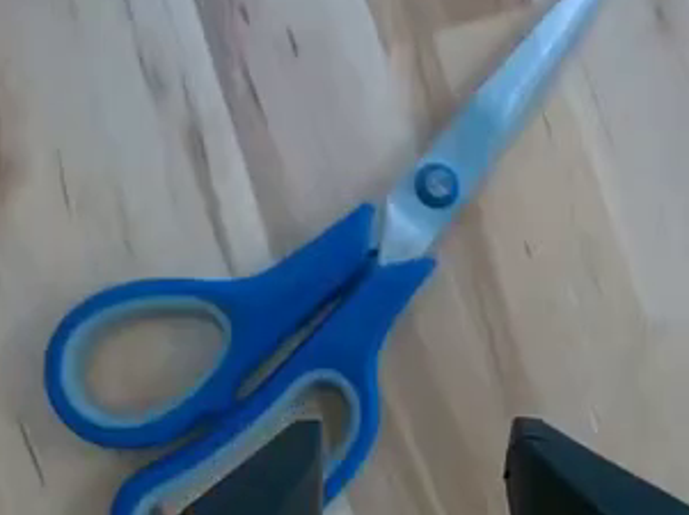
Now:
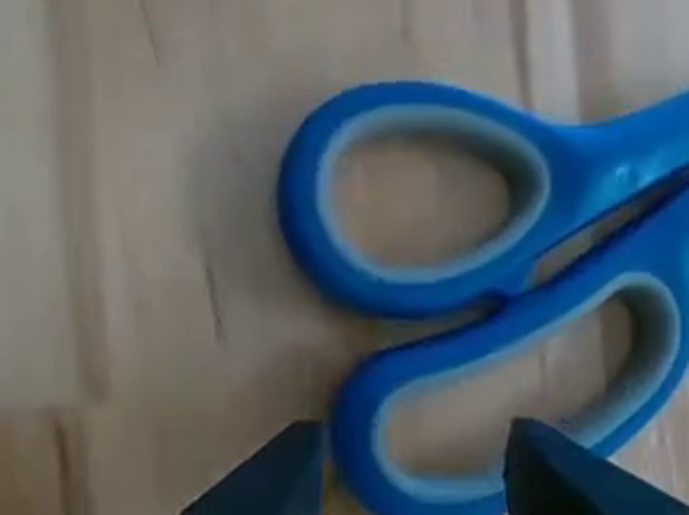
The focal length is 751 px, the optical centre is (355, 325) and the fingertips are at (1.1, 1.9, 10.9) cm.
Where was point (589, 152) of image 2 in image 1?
[262, 291]
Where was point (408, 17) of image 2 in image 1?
[127, 232]
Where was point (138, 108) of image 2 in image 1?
out of view
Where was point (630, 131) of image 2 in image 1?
[297, 265]
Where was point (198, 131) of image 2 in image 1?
[1, 353]
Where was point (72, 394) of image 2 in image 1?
out of view
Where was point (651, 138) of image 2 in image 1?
[315, 265]
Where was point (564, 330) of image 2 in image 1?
[266, 426]
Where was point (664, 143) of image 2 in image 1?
[328, 265]
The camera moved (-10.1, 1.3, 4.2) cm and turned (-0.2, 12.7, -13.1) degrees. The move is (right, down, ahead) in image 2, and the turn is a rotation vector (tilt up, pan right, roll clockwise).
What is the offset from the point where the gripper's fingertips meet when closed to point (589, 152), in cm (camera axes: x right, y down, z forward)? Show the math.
Same point in image 1: (262, 291)
Lens distortion: small
Without the rotation = (262, 291) rotated by (0.2, -12.7, 13.1) degrees = (98, 246)
Parallax in x = 98 − 589 = -491 px
Pixels from centre = 98 − 355 = -257 px
Depth = (focal length × move right − pixels from centre × move ahead) / parallax = (751 × (-10.1) − (-257) × 4.2) / (-491) = (-7585.1 − (-1079.4)) / (-491) = -6505.7 / (-491) = 13.2 cm
Right of the camera = (x − centre x) × depth / focal length = (589 − 355) × 13.2 / 751 = 4.1 cm
Down from the camera = (y − centre y) × depth / focal length = (152 − 325) × 13.2 / 751 = -3.0 cm
Offset = (right, down, depth) − fingertips = (4.1, -3.0, 13.2) − (1.1, 1.9, 10.9) = (3.0, -4.9, 2.3) cm
Would the fingertips close on that exact spot? no
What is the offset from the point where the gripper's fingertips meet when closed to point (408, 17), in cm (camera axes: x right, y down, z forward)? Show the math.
Same point in image 1: (127, 232)
Lens distortion: small
Without the rotation = (127, 232) rotated by (0.2, -12.7, 13.1) degrees = (-39, 146)
Parallax in x = -39 − 408 = -447 px
Pixels from centre = -39 − 355 = -394 px
Depth = (focal length × move right − pixels from centre × move ahead) / parallax = (751 × (-10.1) − (-394) × 4.2) / (-447) = (-7585.1 − (-1654.8)) / (-447) = -5930.3 / (-447) = 13.3 cm
Right of the camera = (x − centre x) × depth / focal length = (408 − 355) × 13.3 / 751 = 0.9 cm
Down from the camera = (y − centre y) × depth / focal length = (17 − 325) × 13.3 / 751 = -5.5 cm
Offset = (right, down, depth) − fingertips = (0.9, -5.5, 13.3) − (1.1, 1.9, 10.9) = (-0.2, -7.4, 2.4) cm
Would the fingertips close on that exact spot? no
